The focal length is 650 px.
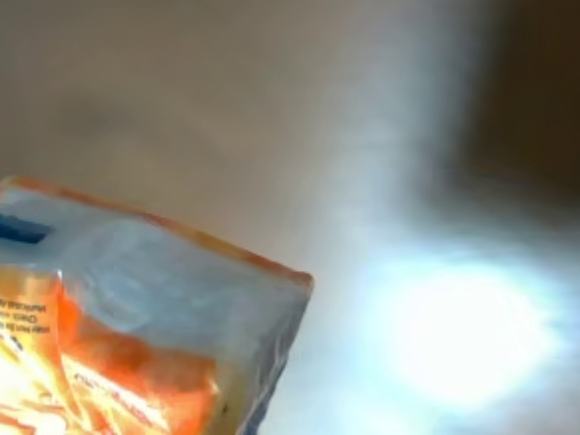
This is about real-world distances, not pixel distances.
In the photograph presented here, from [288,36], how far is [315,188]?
41 millimetres

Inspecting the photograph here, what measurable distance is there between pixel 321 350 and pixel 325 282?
0.98 inches

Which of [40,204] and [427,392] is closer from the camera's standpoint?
[40,204]

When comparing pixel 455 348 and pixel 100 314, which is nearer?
pixel 100 314

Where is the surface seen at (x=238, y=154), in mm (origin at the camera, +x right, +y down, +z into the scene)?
(-16, -19, 200)

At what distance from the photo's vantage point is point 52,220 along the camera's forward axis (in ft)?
0.323

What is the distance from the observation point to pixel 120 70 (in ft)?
0.736

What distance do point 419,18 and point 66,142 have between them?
0.169 metres

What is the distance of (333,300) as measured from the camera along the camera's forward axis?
19.3 centimetres

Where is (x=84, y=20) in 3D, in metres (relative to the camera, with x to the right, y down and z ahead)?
(-0.074, -0.071, 0.229)

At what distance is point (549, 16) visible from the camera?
0.133 meters

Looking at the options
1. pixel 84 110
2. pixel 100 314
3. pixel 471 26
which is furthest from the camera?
pixel 84 110

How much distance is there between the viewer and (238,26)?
0.601ft

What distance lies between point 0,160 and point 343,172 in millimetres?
215

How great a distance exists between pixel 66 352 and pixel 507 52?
0.104 metres

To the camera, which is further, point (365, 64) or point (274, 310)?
point (365, 64)

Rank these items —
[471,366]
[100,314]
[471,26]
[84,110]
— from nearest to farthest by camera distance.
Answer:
[100,314] < [471,26] < [471,366] < [84,110]

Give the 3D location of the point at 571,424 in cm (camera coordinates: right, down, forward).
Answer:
(6.3, 4.7, 15.6)

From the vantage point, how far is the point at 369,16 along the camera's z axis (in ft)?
0.513

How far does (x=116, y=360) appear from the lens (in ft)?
0.256

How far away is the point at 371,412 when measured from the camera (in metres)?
0.198

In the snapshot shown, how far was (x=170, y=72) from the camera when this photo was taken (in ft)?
0.682
